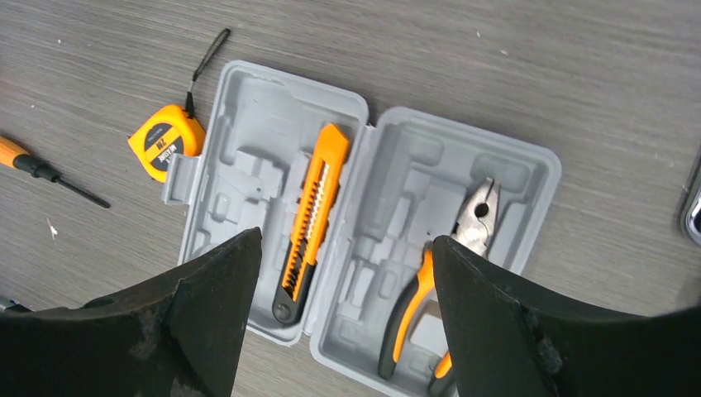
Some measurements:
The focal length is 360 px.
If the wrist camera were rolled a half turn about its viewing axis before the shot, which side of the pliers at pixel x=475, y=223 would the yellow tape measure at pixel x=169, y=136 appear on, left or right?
Right.

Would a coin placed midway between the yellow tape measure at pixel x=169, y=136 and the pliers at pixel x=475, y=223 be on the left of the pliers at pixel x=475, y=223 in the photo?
Yes.

